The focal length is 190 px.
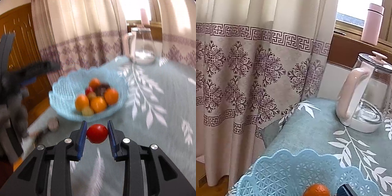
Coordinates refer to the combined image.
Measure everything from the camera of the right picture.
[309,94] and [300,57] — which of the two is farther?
[309,94]

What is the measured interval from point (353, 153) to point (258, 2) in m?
0.58

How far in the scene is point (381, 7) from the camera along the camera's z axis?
612 millimetres

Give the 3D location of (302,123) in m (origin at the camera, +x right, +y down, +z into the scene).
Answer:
(0.019, 0.056, 0.433)

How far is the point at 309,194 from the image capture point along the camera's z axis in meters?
0.22

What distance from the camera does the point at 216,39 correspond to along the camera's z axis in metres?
0.68

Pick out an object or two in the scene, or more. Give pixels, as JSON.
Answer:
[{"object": "glass kettle", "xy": [366, 97]}]

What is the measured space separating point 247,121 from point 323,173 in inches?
23.88

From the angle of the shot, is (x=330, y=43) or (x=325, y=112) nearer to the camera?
(x=325, y=112)

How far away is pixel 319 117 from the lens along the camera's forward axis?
1.615 feet

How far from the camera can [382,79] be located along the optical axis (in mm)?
482

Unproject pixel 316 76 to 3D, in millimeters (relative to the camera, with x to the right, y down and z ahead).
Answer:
(86, -83, 722)

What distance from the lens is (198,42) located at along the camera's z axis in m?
0.81

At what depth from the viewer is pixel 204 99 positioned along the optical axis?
771 millimetres

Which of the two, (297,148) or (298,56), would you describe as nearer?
(297,148)

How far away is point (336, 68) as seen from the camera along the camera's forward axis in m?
0.73

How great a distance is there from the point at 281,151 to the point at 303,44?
0.49 meters

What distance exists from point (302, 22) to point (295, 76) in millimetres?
197
